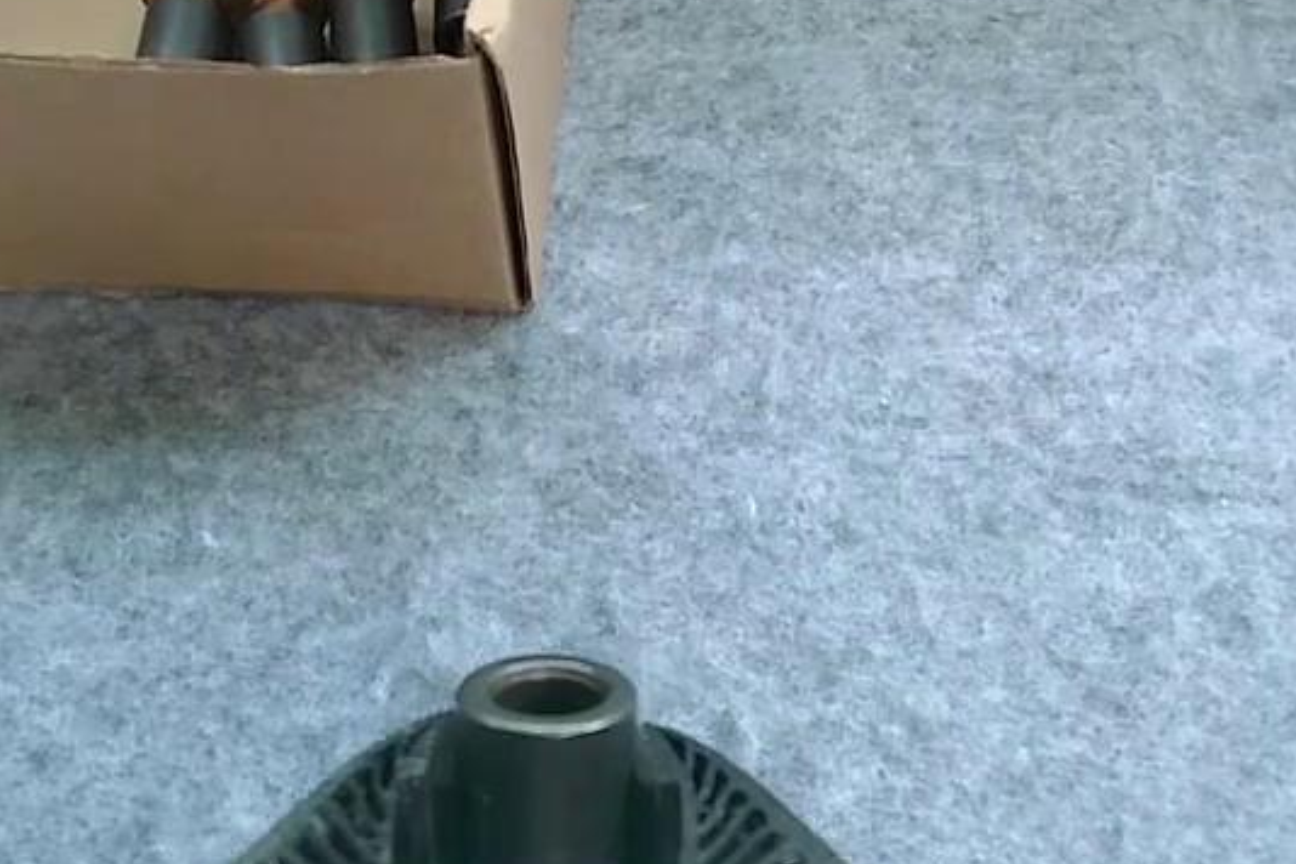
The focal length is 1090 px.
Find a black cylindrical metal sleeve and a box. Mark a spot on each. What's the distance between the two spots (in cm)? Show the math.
Black cylindrical metal sleeve: at (542, 729), depth: about 10.6 cm
Box: at (52, 158), depth: about 17.1 cm
Difference across the image: about 11.5 cm
Depth difference = 17.1 - 10.6 = 6.5 cm
Straight-line distance = sqrt(difference across the image^2 + depth difference^2) = sqrt(11.5^2 + 6.5^2) = 13.2 cm
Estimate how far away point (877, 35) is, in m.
0.234
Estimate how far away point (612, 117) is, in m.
0.229
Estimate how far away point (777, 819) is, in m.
0.106
